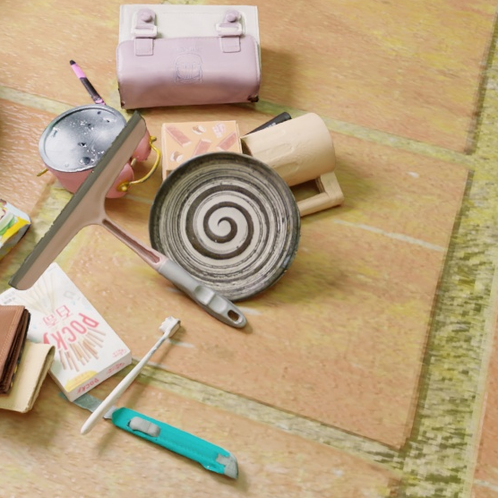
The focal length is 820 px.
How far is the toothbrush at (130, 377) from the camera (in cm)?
90.7
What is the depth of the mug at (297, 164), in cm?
104.6
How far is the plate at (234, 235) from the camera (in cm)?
97.0
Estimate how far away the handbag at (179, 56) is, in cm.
114.7
